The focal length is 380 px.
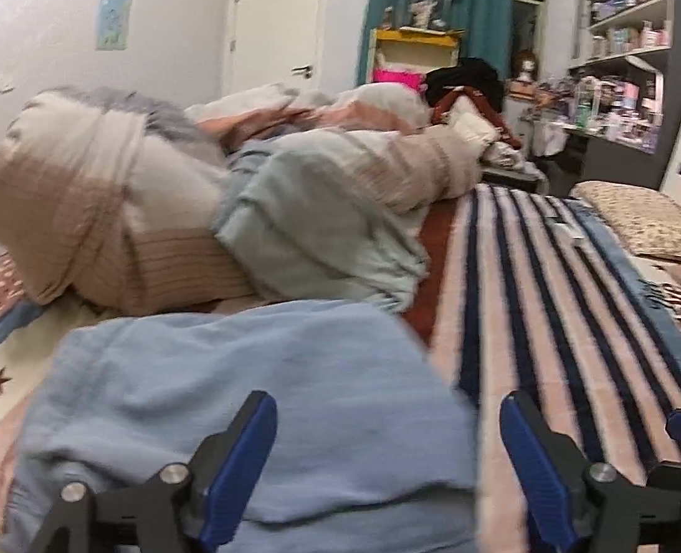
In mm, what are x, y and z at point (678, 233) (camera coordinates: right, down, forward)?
(940, -138, 757)

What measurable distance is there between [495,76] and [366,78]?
43.09 inches

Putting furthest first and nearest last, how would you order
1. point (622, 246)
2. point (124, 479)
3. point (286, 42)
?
point (286, 42) → point (622, 246) → point (124, 479)

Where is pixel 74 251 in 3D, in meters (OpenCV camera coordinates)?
(-0.318, -0.033, 0.373)

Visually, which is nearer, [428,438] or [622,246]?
[428,438]

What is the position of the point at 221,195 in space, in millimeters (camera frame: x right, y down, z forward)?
(-150, -100, 454)

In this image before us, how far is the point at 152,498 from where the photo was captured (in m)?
0.069

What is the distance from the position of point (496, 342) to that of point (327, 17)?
10.380 feet

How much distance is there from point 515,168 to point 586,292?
4.850 feet

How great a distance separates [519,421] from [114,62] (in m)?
2.778

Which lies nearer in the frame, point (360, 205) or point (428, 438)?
point (428, 438)

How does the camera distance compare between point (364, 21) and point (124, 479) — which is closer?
point (124, 479)

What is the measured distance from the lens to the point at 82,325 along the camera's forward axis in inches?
17.16

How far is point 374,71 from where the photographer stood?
101.81 inches

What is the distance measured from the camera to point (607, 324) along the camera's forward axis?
516 millimetres

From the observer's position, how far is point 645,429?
307 mm

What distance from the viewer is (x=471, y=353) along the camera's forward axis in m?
0.448

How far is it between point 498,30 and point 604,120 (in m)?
1.483

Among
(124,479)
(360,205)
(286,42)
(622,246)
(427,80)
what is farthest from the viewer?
(286,42)

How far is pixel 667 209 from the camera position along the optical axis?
3.228ft

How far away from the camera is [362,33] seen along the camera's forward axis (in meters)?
2.575

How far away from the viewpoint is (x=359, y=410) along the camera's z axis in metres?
0.179

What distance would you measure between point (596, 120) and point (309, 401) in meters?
1.926
